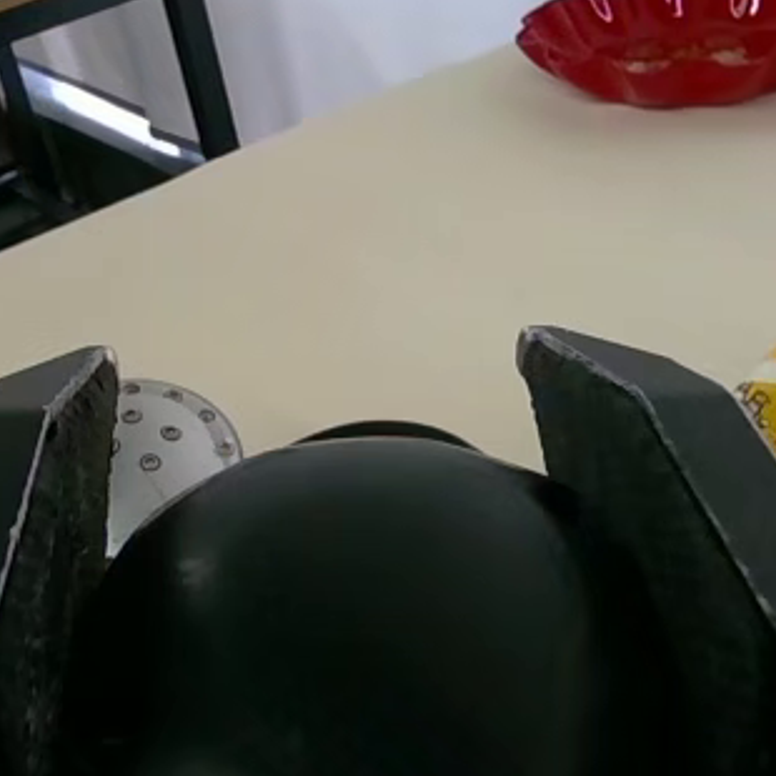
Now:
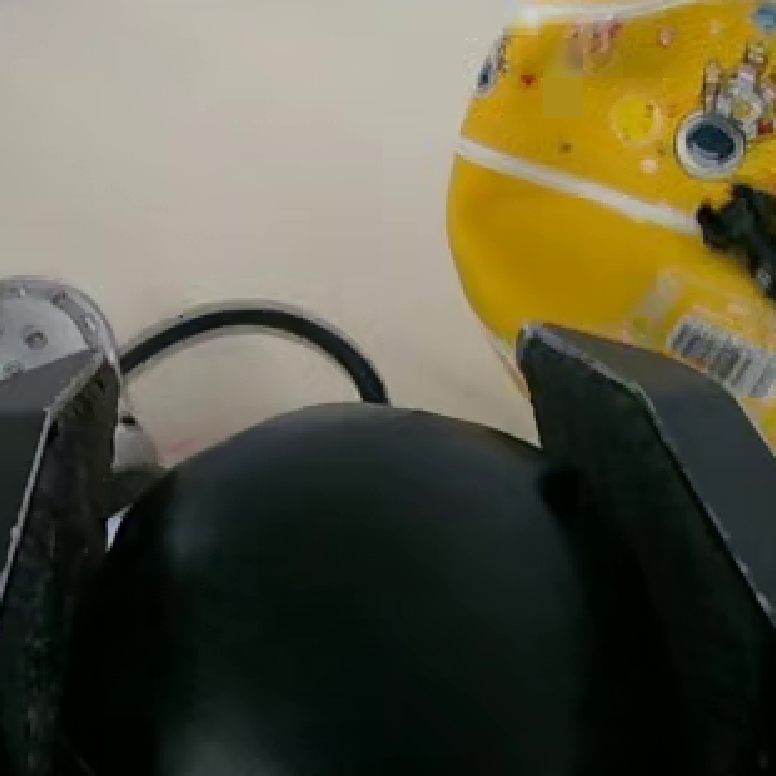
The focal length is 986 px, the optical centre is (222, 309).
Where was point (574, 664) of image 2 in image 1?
on the gripper
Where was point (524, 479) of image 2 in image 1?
on the gripper
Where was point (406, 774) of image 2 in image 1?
on the gripper
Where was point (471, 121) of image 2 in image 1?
hidden
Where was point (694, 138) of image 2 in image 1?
out of view
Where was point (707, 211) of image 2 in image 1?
out of view
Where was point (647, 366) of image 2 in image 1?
on the gripper
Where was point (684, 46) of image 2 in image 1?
out of view
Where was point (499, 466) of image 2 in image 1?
on the gripper
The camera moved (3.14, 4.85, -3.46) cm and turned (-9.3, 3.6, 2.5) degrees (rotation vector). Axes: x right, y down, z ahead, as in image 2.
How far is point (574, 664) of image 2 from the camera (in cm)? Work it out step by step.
In image 1: it moves with the camera, so can't triangulate
Depth by eye ≈ 6.8 cm
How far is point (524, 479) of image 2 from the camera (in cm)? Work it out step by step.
In image 1: it moves with the camera, so can't triangulate
Depth by eye ≈ 8.2 cm
